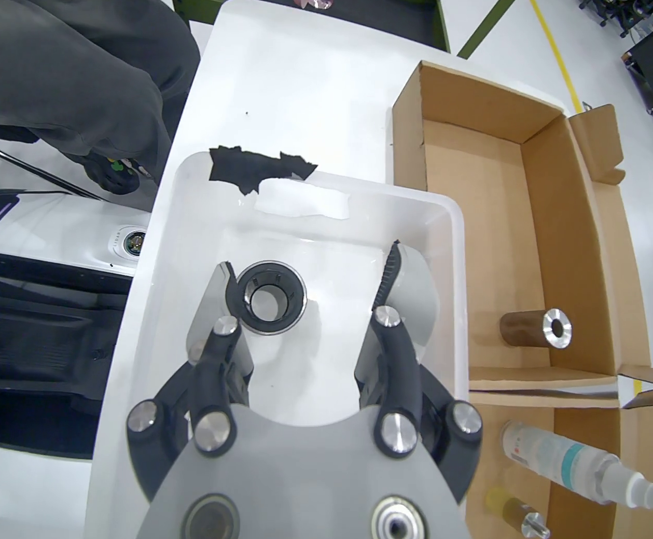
[request] Need depth of the surface at (504, 177) from the camera.
1. 32.7 cm
2. 15.8 cm
3. 7.7 cm
[reply] 1. 32.7 cm
[request] Depth of the surface at (108, 148) from the viewer?
1. 75.6 cm
2. 38.4 cm
[reply] 2. 38.4 cm
[request] the depth at the surface at (342, 78)?
1. 63.9 cm
2. 30.9 cm
[reply] 2. 30.9 cm
[request] I'd like the distance from the camera to the surface at (174, 185).
1. 7.1 cm
2. 14.0 cm
[reply] 2. 14.0 cm
[request] Is the camera more than 50 cm away from the surface at (497, 515)?
1. No
2. Yes
[reply] 1. No
[request] Of the two, the surface at (258, 139) and the surface at (264, 174), which one is farther back?
1. the surface at (264, 174)
2. the surface at (258, 139)
[reply] 2. the surface at (258, 139)
[request] Using depth, how far is the surface at (504, 177) from the surface at (264, 174)?
1. 50.1 cm
2. 33.4 cm
[reply] 2. 33.4 cm
